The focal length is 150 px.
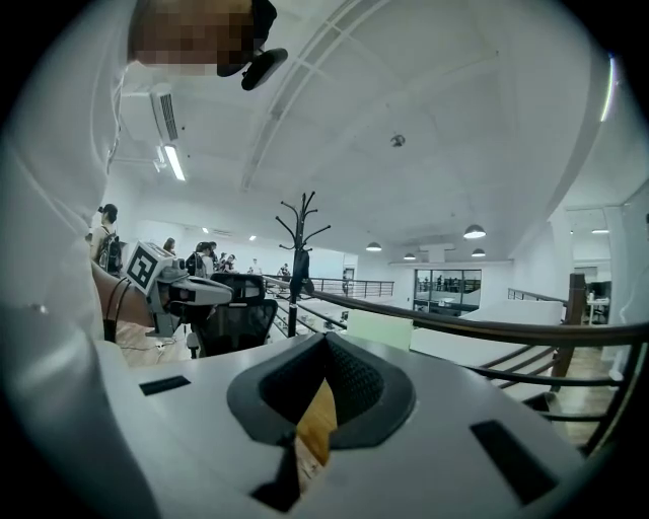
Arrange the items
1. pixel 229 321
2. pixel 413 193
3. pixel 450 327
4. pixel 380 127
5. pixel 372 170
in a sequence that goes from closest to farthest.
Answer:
1. pixel 450 327
2. pixel 229 321
3. pixel 380 127
4. pixel 372 170
5. pixel 413 193

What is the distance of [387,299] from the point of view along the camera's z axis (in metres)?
6.96

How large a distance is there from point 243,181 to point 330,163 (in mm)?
2255

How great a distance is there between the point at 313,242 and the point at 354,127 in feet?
11.67

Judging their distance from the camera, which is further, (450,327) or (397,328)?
(450,327)

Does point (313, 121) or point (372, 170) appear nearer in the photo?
point (313, 121)

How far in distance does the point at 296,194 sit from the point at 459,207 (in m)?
4.83

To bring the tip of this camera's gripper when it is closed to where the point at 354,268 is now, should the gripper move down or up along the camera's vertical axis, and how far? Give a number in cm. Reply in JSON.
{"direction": "down", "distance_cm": 29.7}

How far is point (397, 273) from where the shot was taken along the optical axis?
7.06 metres

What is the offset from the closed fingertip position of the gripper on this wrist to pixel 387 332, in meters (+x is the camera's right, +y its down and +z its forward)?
(0.230, 0.208, 0.390)

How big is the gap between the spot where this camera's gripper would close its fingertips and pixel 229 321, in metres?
0.94

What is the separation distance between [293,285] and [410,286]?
7476 mm

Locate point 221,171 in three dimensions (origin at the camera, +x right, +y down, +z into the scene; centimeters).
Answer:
(-252.6, -214.7, 303.2)

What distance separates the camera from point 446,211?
390.2cm

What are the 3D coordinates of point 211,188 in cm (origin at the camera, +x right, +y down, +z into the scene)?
(-319.0, -201.5, 350.7)

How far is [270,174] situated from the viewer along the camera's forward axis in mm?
3446

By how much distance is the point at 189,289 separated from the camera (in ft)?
0.65

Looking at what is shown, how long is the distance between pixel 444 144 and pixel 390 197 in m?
2.10

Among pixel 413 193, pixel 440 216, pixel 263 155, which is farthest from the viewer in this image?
pixel 440 216

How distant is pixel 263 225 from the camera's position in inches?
174.85

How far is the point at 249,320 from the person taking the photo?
2.831 ft

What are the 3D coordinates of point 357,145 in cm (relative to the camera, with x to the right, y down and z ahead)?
(60.7, -215.9, 248.0)

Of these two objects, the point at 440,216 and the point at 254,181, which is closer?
the point at 254,181

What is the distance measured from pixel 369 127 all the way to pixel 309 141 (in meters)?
1.11

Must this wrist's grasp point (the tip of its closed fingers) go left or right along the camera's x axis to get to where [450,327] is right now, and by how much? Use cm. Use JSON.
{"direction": "right", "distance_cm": 58.8}

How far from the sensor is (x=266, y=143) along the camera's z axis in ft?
7.51

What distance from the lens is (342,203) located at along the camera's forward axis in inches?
183.99
